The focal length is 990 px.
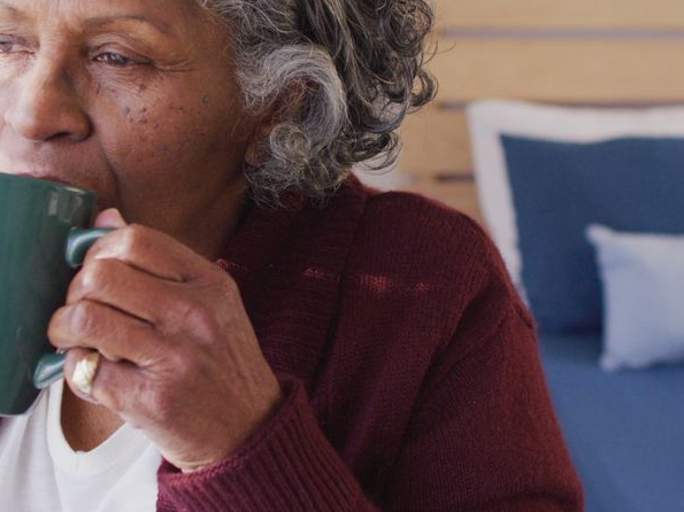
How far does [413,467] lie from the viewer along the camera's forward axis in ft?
2.81

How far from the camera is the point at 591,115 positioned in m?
2.49

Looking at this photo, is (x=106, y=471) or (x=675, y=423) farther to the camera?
(x=675, y=423)

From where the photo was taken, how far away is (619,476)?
5.32 ft

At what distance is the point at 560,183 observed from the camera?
2.26 metres

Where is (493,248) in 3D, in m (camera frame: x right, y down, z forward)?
(0.15, -0.01, 1.00)

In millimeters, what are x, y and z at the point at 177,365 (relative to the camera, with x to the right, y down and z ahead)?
(-100, 66, 599)

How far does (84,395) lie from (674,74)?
242cm

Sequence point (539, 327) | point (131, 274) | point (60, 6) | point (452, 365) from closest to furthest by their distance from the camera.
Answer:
point (131, 274) → point (60, 6) → point (452, 365) → point (539, 327)

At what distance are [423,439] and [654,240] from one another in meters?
1.43

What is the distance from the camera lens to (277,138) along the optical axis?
924 millimetres

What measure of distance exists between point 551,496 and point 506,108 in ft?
5.67

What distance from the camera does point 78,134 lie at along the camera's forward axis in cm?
77

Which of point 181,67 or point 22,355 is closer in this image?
point 22,355

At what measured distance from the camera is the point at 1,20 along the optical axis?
781 mm

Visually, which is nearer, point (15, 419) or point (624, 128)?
point (15, 419)

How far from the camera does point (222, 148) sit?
0.88 m

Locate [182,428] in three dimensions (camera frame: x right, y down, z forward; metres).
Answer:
(-0.10, 0.11, 0.62)

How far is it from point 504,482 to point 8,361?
436 millimetres

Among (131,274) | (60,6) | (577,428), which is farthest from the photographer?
(577,428)

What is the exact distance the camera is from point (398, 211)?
99cm

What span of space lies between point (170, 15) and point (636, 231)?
1669mm

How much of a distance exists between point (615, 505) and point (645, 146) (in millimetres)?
1047
